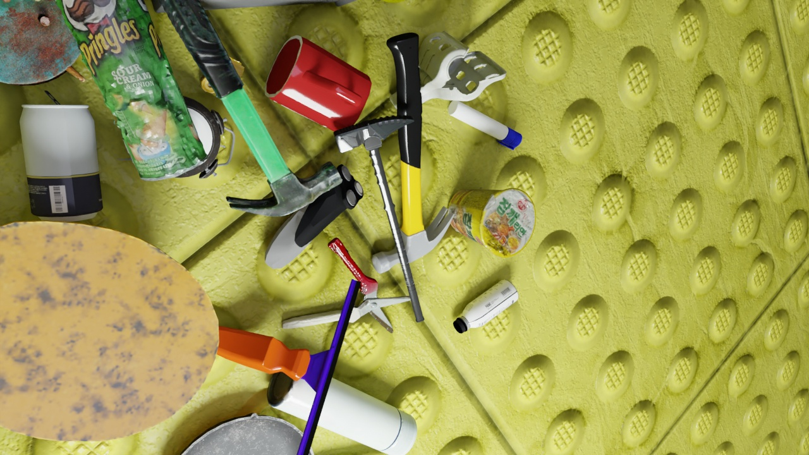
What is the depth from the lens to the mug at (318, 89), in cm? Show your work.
Opposite edges: (274, 62), (364, 107)
Physical size across the view ≈ 11.8 cm
Size in the image = √((364 - 274)² + (107 - 62)²) = 101 px
Focal length ≈ 580 px
Distance = focal length · physical size / size in the image = 580 · 11.8 / 101 = 67.8 cm
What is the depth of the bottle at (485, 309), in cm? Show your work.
Opposite edges: (455, 329), (514, 287)
Physical size across the view ≈ 11.6 cm
Size in the image = √((514 - 455)² + (329 - 287)²) = 72 px
Distance = focal length · physical size / size in the image = 580 · 11.6 / 72 = 93.4 cm
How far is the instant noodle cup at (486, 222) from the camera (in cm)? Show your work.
Opposite edges: (450, 222), (534, 222)
Physical size across the view ≈ 12.3 cm
Size in the image = 534 - 450 = 84 px
Distance = focal length · physical size / size in the image = 580 · 12.3 / 84 = 84.9 cm
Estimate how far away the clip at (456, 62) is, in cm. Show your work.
Opposite edges: (419, 71), (505, 71)
Physical size across the view ≈ 11.2 cm
Size in the image = 505 - 419 = 86 px
Distance = focal length · physical size / size in the image = 580 · 11.2 / 86 = 75.5 cm
